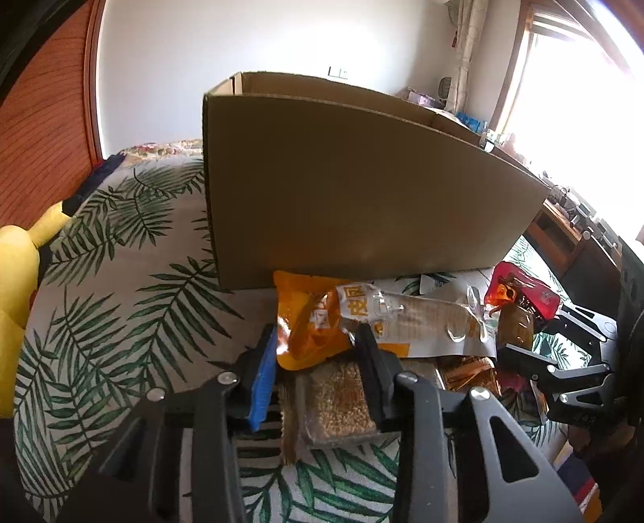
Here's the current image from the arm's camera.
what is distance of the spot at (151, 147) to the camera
0.84 m
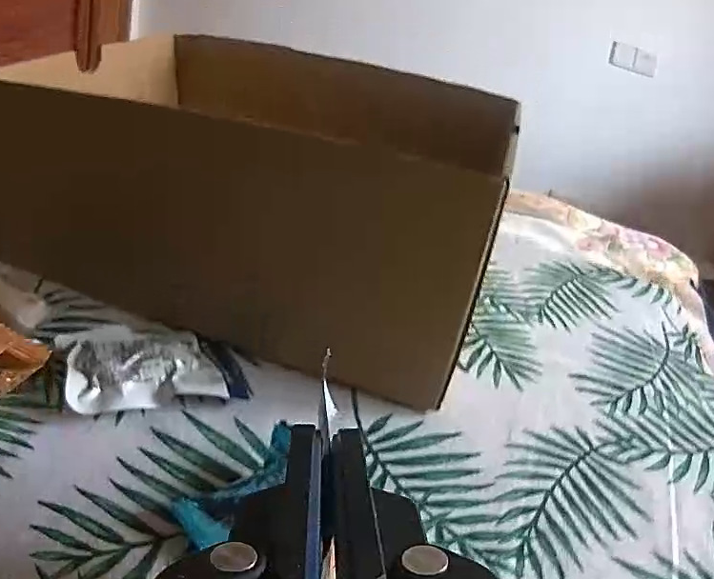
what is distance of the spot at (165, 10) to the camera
2.12 m
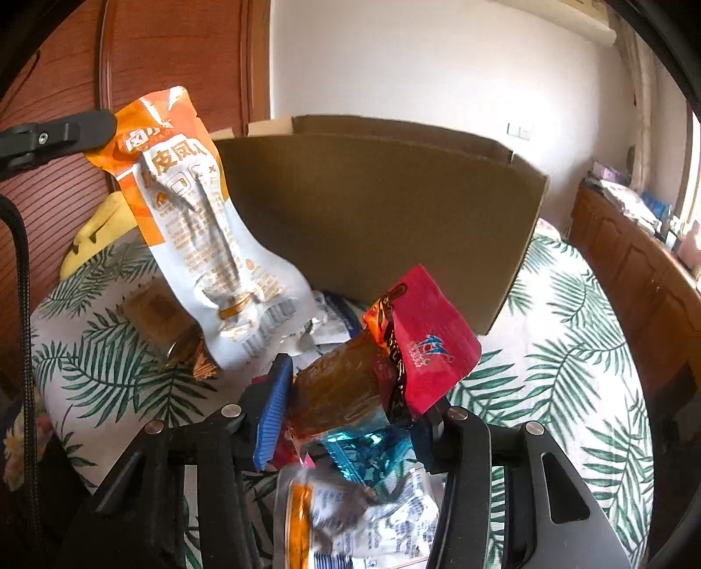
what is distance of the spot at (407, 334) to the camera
0.10 m
